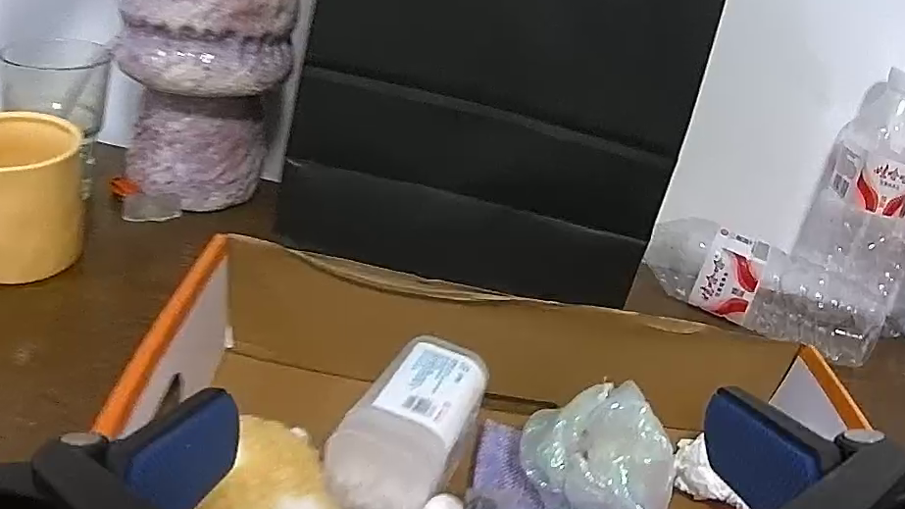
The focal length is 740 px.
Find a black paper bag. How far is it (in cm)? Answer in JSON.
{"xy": [509, 48], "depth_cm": 45.5}
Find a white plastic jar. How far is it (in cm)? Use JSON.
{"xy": [421, 401], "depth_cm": 28.1}
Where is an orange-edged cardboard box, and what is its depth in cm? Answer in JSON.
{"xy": [166, 332], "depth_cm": 27.3}
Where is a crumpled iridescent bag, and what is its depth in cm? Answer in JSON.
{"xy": [602, 450], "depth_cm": 30.1}
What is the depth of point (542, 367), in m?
0.39
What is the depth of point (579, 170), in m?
0.48
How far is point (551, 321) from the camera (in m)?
0.37
